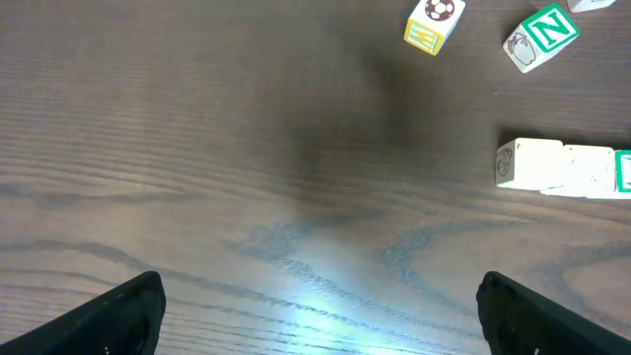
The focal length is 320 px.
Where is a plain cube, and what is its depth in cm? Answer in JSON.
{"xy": [530, 158], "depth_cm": 20.9}
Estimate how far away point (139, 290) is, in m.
0.09
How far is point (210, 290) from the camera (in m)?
0.25
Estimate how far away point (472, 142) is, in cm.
24.4
